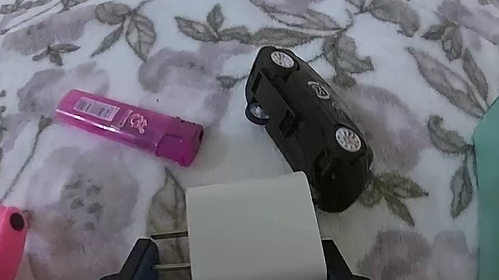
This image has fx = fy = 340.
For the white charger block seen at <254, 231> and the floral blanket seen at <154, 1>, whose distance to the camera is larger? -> floral blanket
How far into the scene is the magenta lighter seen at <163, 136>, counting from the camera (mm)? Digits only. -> 140
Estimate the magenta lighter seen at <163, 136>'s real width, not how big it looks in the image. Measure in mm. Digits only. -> 17
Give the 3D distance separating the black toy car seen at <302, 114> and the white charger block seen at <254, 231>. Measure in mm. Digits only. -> 47
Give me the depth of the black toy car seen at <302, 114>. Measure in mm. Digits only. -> 119
